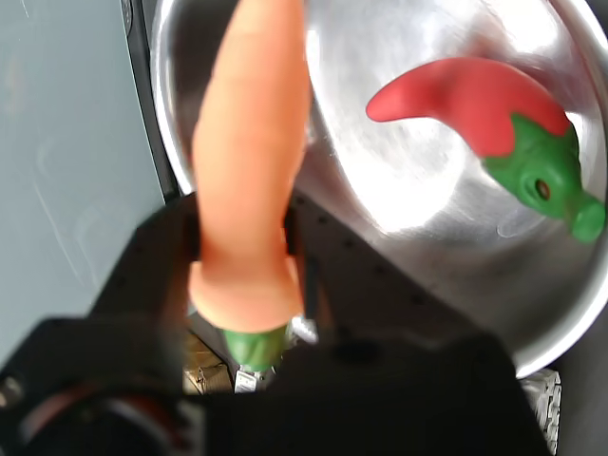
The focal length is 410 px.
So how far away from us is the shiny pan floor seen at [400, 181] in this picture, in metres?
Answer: 0.236 metres
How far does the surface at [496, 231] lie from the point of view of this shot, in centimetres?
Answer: 20.4 centimetres
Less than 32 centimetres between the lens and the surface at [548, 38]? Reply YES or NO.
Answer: YES
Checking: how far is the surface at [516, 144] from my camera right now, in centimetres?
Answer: 10.5 centimetres
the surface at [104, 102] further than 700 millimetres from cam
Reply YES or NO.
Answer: NO
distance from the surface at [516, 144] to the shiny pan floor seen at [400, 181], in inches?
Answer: 5.2 inches
